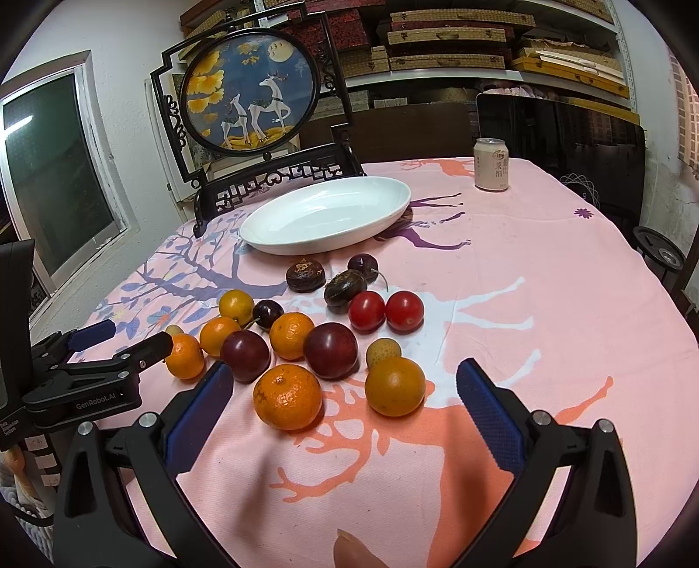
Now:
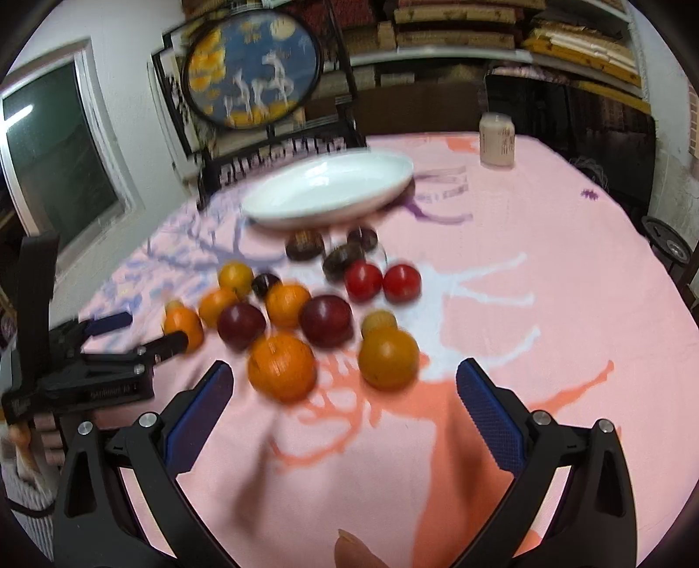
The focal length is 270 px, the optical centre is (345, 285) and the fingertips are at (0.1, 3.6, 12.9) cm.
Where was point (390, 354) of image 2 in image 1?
[397, 384]
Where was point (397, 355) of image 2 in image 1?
[404, 384]
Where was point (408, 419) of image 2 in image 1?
[416, 445]
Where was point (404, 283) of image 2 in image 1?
[407, 312]
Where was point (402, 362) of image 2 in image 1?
[408, 392]
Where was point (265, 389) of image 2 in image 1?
[272, 419]
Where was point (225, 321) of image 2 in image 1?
[227, 351]
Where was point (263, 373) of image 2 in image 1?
[269, 403]
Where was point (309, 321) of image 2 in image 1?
[314, 351]
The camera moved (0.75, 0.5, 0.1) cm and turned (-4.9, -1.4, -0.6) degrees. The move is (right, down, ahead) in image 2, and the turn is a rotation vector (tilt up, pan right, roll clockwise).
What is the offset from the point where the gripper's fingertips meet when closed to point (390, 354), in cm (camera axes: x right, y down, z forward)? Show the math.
In image 1: (397, 384)
Lens distortion: too large to triangulate
Depth by eye ≈ 14.6 cm
Right of the camera ≈ 2.5 cm
Down from the camera ≈ 3.9 cm
From the fingertips = (right, down, depth) - fingertips = (2.5, 3.9, 14.6) - (0.1, 3.6, 12.9) = (2.4, 0.3, 1.7) cm
If I closed now, would that point be between the fingertips? no
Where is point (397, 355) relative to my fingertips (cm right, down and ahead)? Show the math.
In image 1: (404, 384)
Lens distortion: too large to triangulate
Depth by eye ≈ 14.5 cm
Right of the camera ≈ 2.9 cm
Down from the camera ≈ 3.9 cm
From the fingertips = (right, down, depth) - fingertips = (2.9, 3.9, 14.5) - (0.1, 3.6, 12.9) = (2.8, 0.3, 1.6) cm
If I closed now, would that point be between the fingertips? maybe
